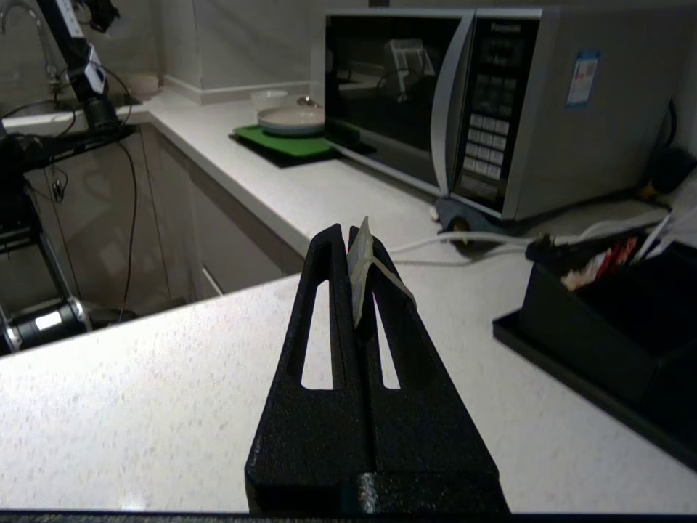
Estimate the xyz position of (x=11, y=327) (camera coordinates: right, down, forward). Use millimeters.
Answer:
(-787, 156, 1035)

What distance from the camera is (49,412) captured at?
37.7 centimetres

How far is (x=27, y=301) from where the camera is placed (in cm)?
147.3

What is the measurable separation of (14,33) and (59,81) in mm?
202

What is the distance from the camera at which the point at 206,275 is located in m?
1.400

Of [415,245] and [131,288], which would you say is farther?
[131,288]

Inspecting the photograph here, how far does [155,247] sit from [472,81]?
138.1 cm

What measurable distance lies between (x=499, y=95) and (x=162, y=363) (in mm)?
510

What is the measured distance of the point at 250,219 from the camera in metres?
0.936

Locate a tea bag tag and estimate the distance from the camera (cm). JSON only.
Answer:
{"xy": [364, 270], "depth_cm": 11.0}

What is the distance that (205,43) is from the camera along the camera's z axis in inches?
56.29

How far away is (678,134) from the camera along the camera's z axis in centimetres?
78.6

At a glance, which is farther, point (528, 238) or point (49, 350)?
point (528, 238)

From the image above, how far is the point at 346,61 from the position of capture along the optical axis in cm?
86.3

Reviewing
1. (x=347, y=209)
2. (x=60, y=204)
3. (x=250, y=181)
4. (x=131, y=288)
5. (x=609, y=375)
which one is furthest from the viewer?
(x=131, y=288)

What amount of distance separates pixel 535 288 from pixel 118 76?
5.956ft

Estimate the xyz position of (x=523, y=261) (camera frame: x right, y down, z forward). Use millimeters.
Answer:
(222, 1, 631)

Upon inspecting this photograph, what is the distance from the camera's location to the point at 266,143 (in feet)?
3.367
